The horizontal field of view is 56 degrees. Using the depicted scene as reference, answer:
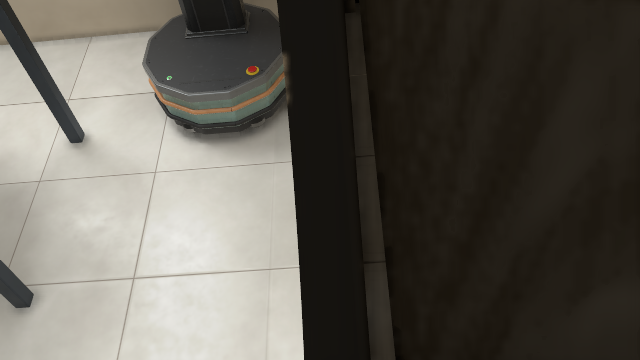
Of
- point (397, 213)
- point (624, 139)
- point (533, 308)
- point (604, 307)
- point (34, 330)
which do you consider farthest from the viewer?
point (34, 330)

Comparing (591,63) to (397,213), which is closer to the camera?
(591,63)

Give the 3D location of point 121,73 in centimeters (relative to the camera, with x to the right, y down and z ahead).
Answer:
(-87.3, -46.8, 262.8)

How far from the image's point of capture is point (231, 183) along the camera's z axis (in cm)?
216.8

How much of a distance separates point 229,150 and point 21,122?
3.059ft

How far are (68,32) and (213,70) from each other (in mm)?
1045

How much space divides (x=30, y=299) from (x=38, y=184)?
0.513m

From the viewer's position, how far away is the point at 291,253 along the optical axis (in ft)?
6.411

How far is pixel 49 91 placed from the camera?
2.162 metres

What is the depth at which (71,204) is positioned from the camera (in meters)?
2.178

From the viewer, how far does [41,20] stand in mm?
2747

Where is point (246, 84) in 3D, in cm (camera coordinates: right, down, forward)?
(-26.1, -33.9, 212.1)

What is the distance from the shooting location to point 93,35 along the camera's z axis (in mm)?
2817

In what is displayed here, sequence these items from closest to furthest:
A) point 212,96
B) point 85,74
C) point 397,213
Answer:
1. point 397,213
2. point 212,96
3. point 85,74

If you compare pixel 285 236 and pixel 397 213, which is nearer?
pixel 397 213

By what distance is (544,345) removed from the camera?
234mm

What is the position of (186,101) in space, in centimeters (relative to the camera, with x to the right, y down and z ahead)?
(-47.8, -28.1, 214.1)

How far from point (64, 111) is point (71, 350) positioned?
911mm

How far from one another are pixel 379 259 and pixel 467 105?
1585 mm

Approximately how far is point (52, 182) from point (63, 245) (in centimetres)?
31.5

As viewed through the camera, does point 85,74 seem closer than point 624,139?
No

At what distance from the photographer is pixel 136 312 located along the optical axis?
1.872 meters

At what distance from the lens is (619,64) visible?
0.151m
